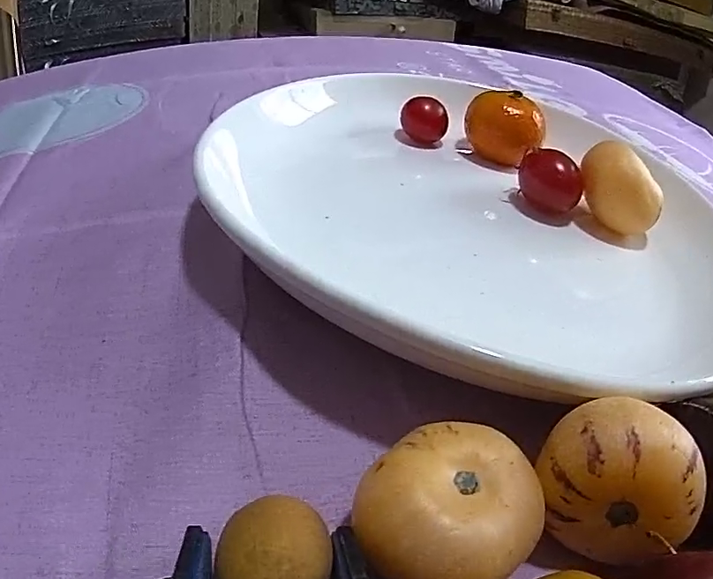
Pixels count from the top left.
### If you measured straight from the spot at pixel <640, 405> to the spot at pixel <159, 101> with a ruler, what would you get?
About 376 mm.

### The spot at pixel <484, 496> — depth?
About 109 mm.

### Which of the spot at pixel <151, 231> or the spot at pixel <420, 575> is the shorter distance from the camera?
The spot at pixel <420, 575>.

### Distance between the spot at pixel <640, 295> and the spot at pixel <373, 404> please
About 137 mm.

